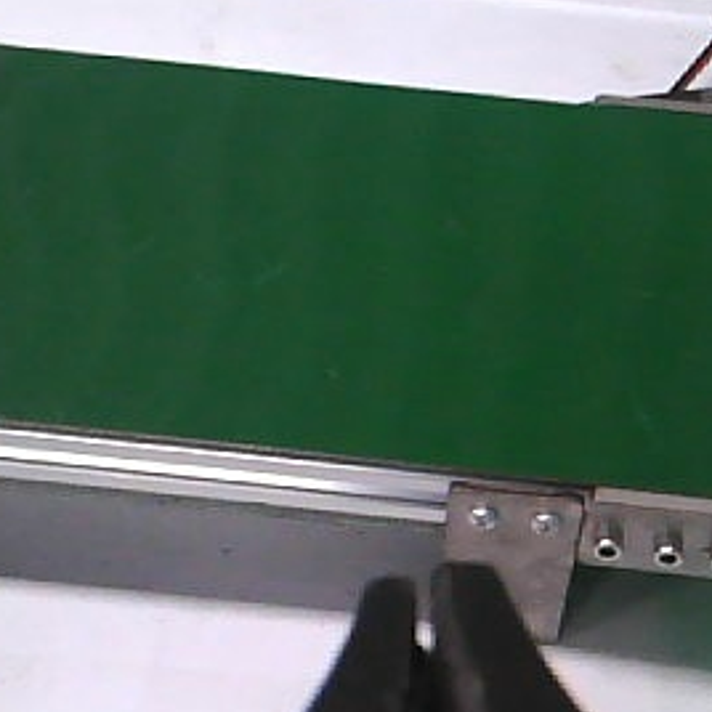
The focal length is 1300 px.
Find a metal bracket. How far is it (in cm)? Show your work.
Location: (522, 532)
Endpoints: (448, 557), (572, 567)
Size in pixels = sqrt((572 - 448)^2 + (567 - 557)^2) = 124 px
Real size ≈ 3.1 cm
Depth = focal length * real size / size in pixels = 1300 * 3.1 / 124 = 32.5 cm
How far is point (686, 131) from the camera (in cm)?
38.5
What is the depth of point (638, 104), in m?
0.392
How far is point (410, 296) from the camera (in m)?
0.344
